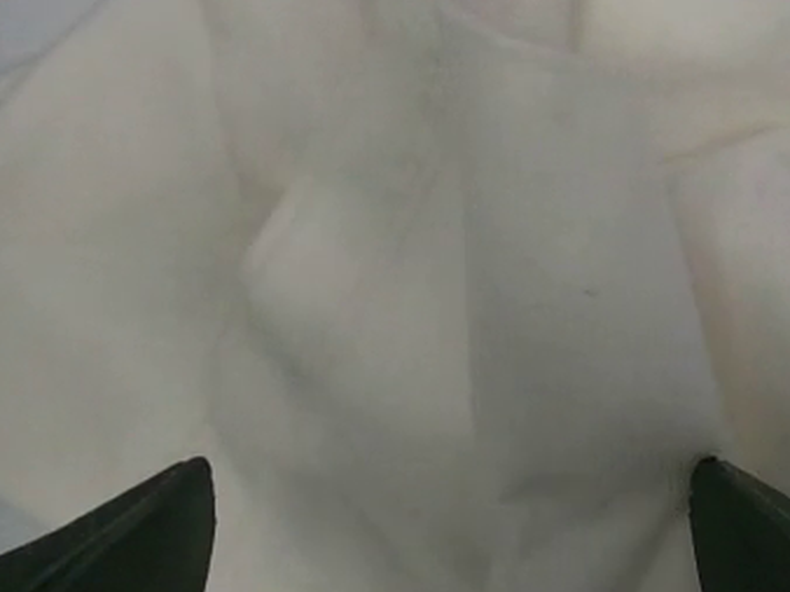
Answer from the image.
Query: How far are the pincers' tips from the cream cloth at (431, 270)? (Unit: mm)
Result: The fingertips are 43 mm from the cream cloth at (431, 270).
